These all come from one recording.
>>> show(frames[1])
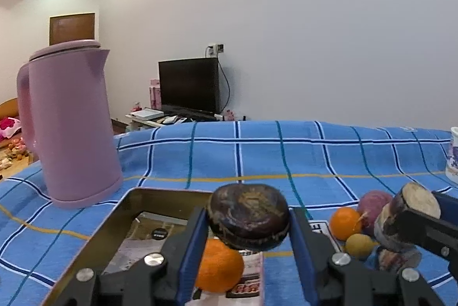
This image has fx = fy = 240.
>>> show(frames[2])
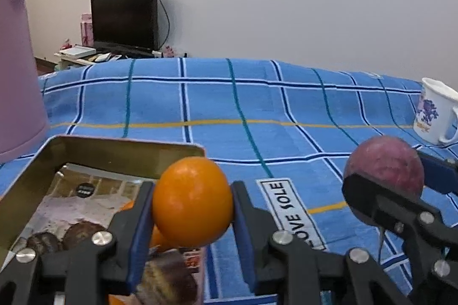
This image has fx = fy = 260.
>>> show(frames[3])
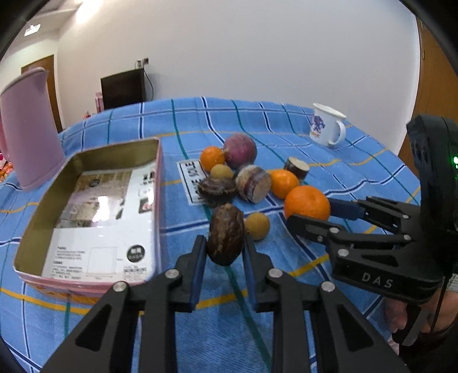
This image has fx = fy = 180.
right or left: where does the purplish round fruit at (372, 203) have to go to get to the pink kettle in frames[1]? Left.
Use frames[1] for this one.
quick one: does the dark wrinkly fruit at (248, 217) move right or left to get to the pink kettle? Left.
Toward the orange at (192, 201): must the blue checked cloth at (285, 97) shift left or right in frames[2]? Left.
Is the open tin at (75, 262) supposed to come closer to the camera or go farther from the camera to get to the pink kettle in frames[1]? Farther.
